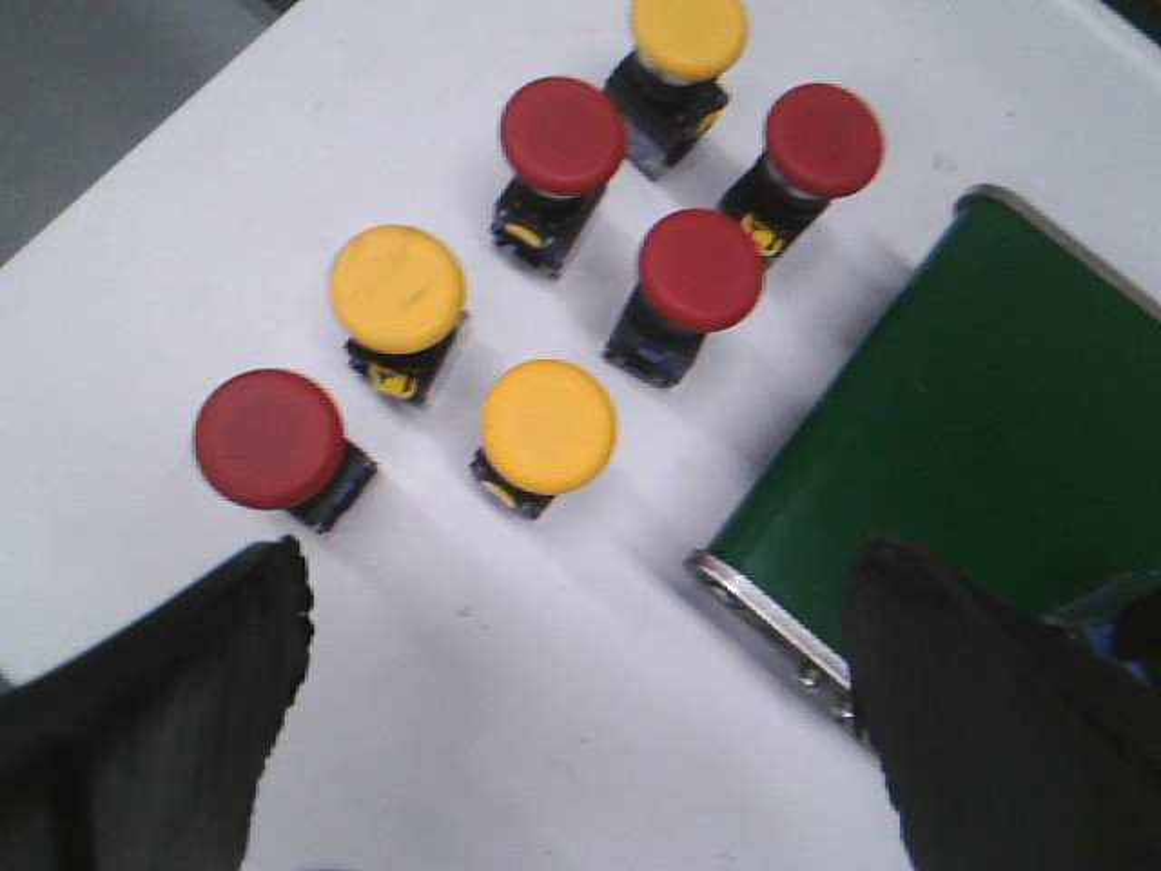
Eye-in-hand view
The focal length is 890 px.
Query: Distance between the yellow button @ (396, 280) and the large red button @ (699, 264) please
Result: Straight line: 8.8cm.
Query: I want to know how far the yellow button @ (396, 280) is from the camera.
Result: Somewhere near 25.0cm.
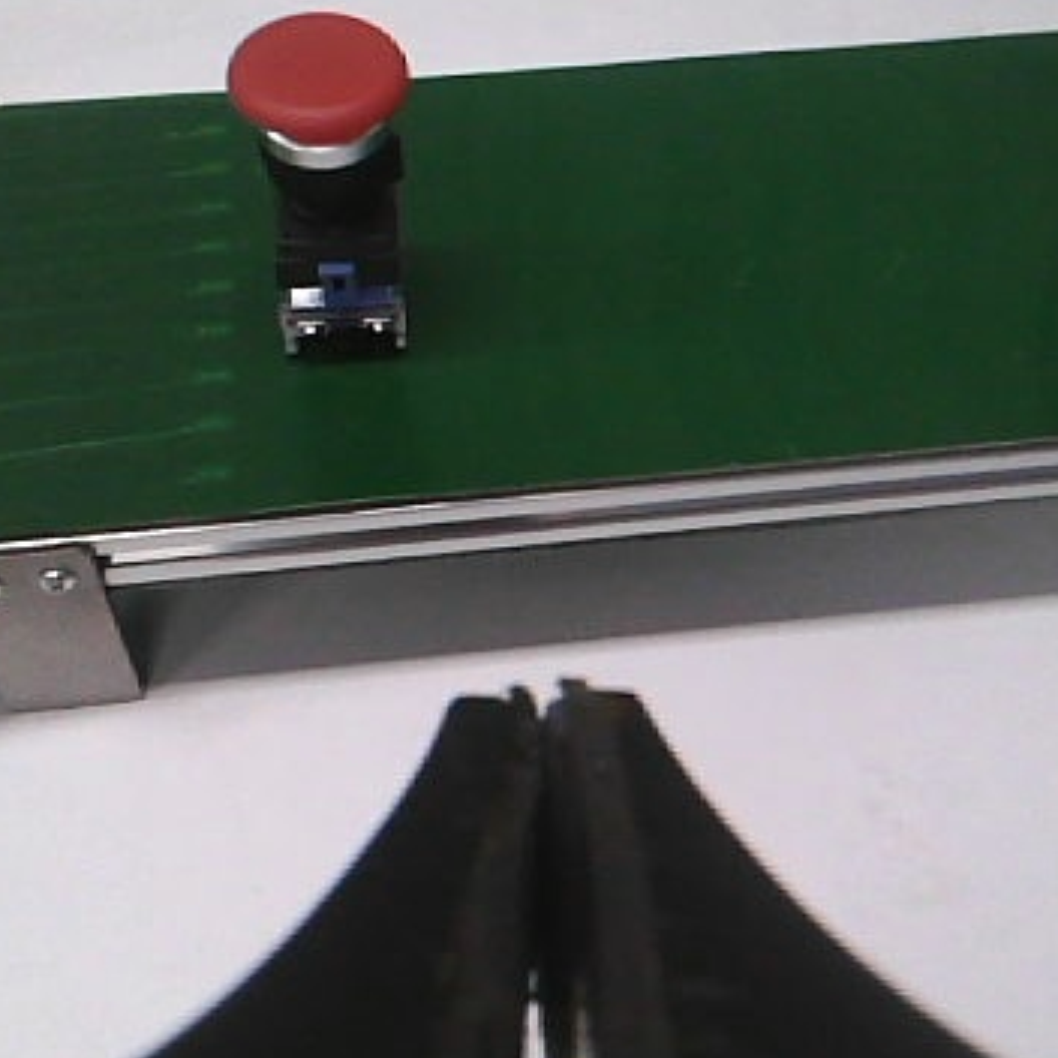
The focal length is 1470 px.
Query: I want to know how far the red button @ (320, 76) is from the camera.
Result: Somewhere near 30.8cm.
